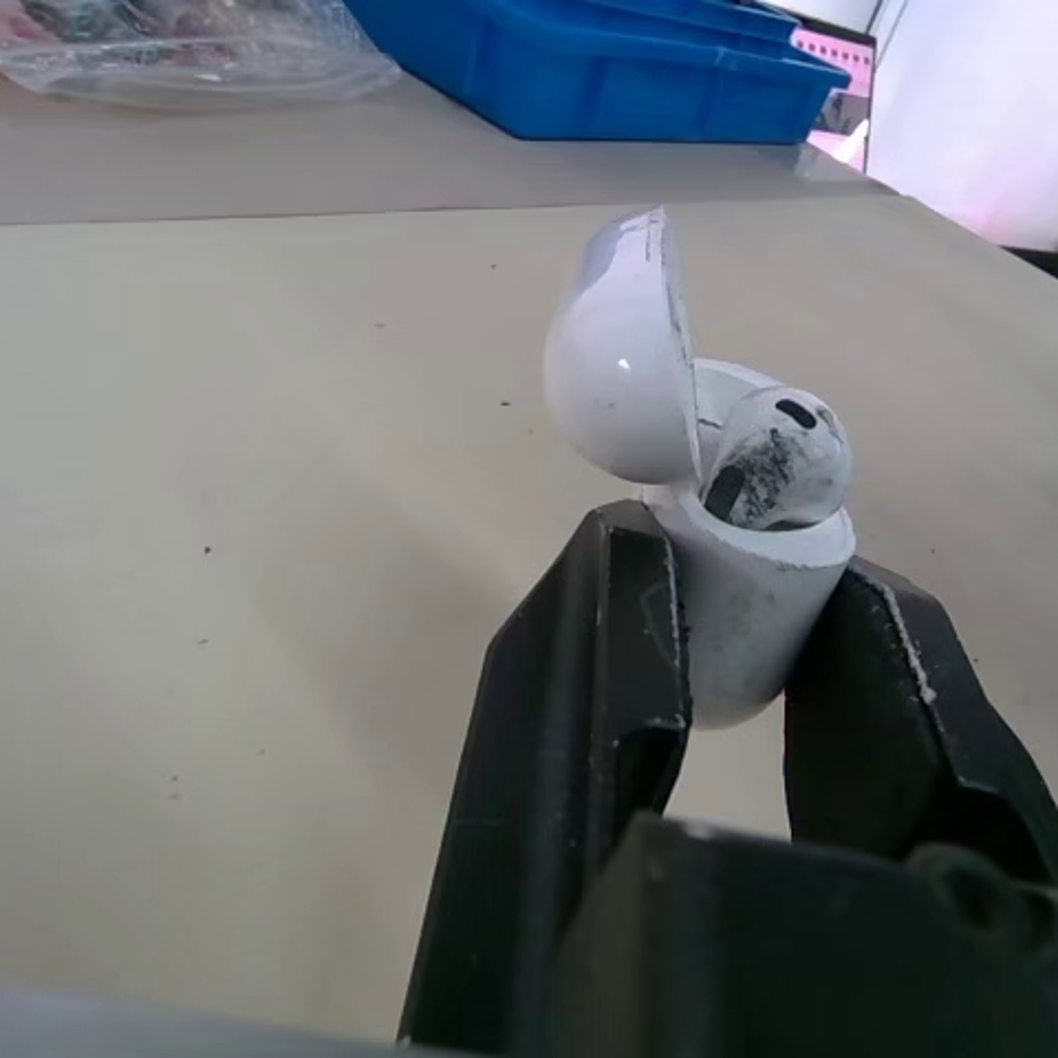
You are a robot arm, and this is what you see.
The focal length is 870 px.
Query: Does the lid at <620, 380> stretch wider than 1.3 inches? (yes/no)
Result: no
